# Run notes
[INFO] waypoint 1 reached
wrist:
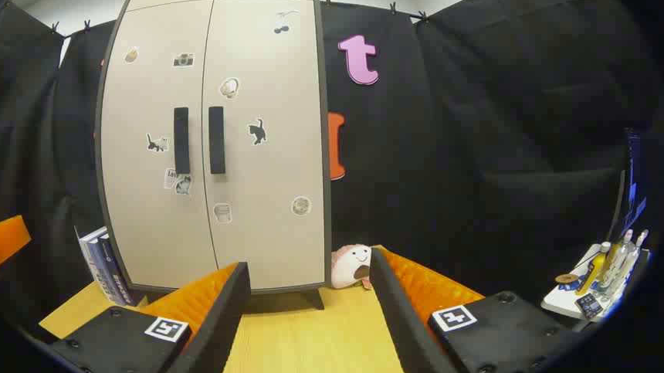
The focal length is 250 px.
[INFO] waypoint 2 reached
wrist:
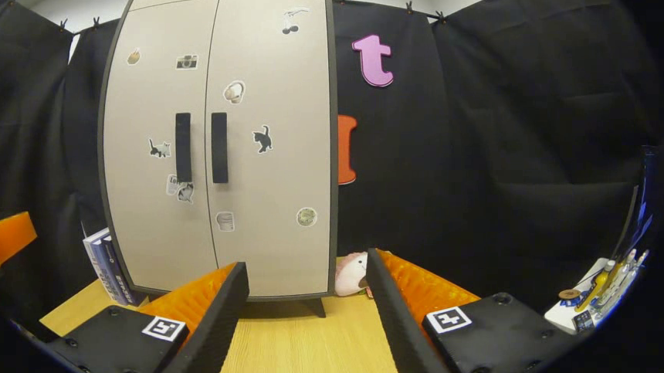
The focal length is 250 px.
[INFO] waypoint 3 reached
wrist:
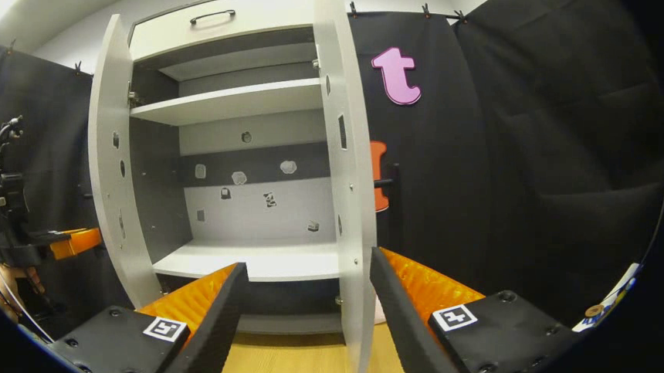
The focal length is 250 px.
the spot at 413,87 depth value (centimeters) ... 66.3
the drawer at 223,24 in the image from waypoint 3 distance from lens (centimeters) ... 29.0
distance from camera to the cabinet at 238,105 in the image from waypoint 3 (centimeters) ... 38.7
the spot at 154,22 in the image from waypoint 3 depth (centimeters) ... 27.6
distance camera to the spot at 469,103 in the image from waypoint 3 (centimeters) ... 66.8
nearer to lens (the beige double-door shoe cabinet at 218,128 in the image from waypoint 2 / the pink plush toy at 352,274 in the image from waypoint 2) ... beige double-door shoe cabinet
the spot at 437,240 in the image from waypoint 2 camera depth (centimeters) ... 117.8
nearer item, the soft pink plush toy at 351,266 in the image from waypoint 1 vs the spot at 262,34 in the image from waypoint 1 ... spot at 262,34 in the image from waypoint 1
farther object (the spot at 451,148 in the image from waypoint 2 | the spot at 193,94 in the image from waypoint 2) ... spot at 451,148 in the image from waypoint 2
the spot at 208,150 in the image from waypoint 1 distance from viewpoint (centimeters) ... 47.9
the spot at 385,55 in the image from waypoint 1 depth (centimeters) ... 95.4
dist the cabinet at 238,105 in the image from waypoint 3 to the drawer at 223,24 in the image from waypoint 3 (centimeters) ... 16.8
